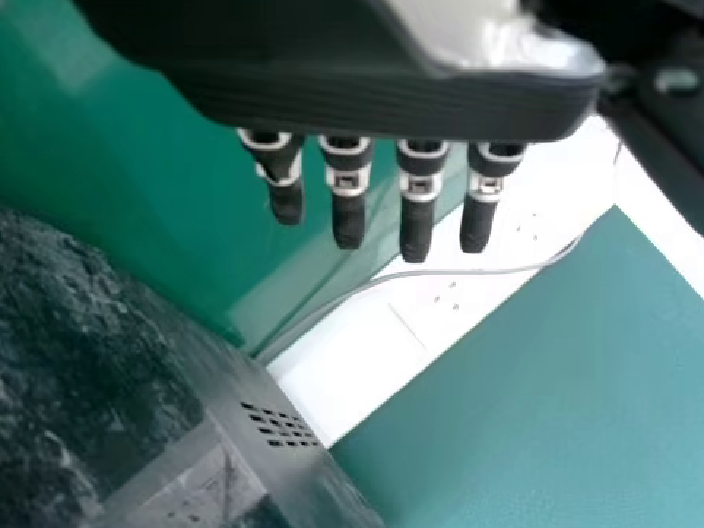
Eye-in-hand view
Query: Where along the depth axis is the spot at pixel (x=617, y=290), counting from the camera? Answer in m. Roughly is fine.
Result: about 0.62 meters
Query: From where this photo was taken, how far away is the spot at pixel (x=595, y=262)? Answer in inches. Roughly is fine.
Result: about 25 inches
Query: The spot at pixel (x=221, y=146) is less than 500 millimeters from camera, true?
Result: yes
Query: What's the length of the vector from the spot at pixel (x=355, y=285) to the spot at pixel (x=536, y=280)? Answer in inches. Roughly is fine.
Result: about 8 inches
